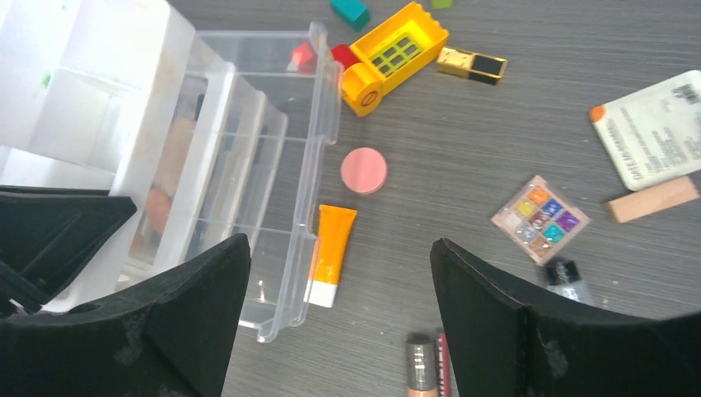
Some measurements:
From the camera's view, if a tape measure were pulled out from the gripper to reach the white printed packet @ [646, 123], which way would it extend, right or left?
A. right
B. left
A
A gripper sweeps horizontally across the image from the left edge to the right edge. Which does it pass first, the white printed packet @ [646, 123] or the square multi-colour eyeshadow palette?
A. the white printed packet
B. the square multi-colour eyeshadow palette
B
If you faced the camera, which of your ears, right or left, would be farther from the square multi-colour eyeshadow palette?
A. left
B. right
B
